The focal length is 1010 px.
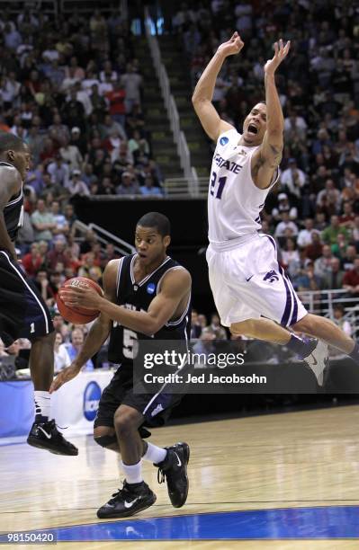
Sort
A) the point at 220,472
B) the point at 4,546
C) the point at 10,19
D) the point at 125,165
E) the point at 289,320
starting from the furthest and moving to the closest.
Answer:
1. the point at 10,19
2. the point at 125,165
3. the point at 220,472
4. the point at 289,320
5. the point at 4,546

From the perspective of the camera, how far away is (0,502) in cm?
782

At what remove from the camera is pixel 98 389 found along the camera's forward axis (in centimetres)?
1376

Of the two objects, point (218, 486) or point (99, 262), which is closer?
point (218, 486)

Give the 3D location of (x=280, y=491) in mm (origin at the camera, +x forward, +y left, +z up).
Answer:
(7680, -767, -1647)

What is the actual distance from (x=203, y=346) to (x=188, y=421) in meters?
1.16

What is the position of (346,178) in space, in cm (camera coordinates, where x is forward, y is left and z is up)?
(1989, -330, 191)

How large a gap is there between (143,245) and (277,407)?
11.1 metres

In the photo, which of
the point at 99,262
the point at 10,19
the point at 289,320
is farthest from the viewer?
the point at 10,19

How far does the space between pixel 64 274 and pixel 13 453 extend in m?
4.22

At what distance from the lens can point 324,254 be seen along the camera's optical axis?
58.4 feet

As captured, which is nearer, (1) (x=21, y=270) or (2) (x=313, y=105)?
(1) (x=21, y=270)

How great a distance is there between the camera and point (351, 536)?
5668 millimetres

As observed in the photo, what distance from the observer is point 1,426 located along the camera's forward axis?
12.9m

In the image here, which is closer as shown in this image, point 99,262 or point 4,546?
point 4,546

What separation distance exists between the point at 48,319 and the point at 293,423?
335 inches

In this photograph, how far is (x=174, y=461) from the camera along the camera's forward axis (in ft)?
23.0

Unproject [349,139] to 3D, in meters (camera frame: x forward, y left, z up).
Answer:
(21.36, -3.60, 2.87)

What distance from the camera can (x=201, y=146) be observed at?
22.4 metres

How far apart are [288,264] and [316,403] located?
8.25ft

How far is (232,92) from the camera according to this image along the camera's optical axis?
21891mm

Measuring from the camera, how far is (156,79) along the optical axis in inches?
938

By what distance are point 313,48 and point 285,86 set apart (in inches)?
49.2
